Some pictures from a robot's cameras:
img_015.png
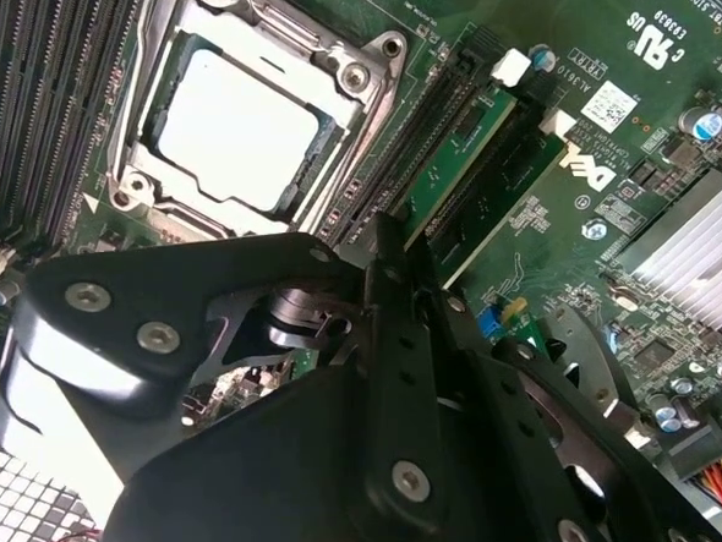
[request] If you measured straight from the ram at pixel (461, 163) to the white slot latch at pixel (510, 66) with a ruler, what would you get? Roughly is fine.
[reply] 3 cm
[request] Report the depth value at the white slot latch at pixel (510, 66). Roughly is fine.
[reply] 13 cm
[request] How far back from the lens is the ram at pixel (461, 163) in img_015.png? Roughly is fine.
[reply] 14 cm
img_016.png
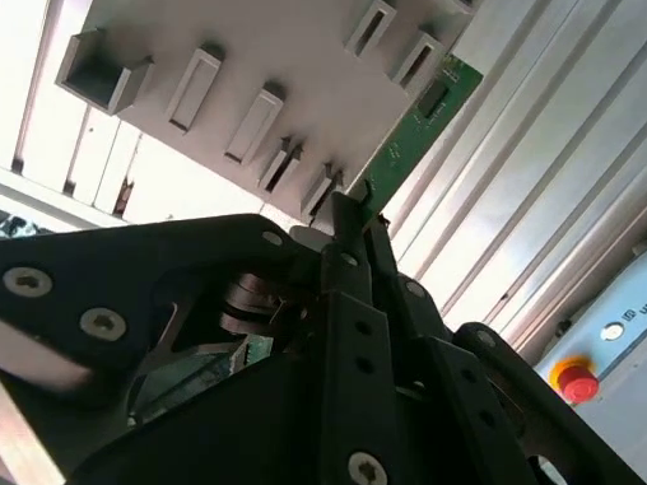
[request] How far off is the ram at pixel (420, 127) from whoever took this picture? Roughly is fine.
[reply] 16 cm
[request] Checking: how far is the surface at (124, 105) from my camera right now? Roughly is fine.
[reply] 33 cm
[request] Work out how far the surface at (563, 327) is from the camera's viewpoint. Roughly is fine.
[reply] 42 cm
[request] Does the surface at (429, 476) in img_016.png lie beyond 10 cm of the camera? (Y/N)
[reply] N
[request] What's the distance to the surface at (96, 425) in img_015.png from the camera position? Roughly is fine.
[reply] 7 cm
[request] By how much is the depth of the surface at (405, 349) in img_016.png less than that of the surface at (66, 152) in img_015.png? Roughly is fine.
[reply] 6 cm
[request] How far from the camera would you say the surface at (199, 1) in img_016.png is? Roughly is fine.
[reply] 32 cm
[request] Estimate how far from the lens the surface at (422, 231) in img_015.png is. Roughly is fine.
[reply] 16 cm
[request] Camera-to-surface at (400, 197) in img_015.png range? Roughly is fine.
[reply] 17 cm
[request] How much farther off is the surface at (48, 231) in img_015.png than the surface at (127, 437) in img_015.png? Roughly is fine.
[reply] 12 cm
